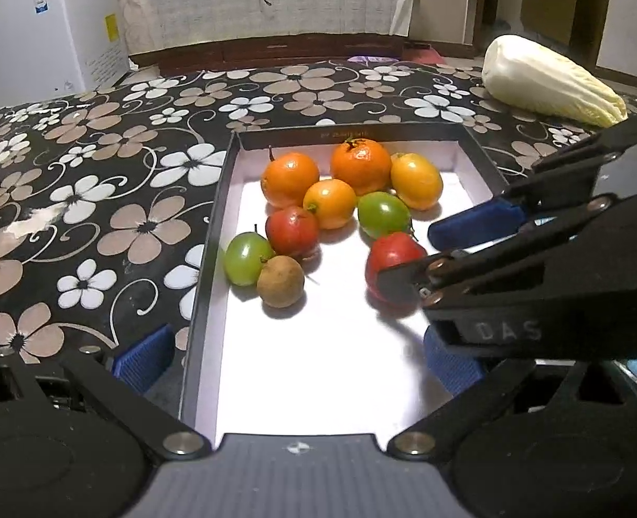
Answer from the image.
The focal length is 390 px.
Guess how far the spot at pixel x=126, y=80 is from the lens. Its depth is about 176cm.
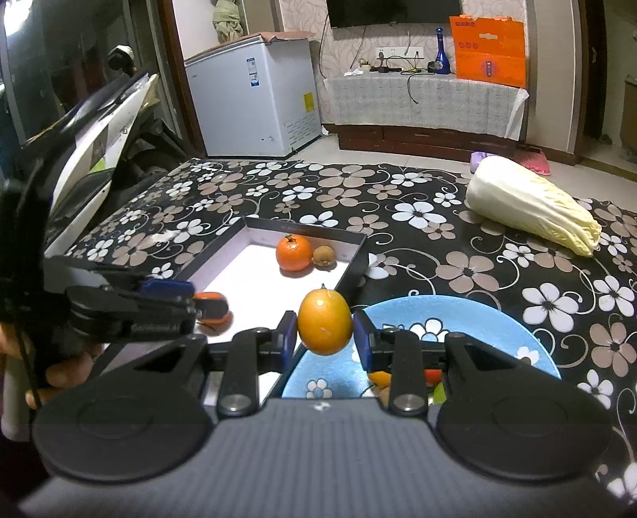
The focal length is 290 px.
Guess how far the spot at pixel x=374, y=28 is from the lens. Its depth is about 166cm.
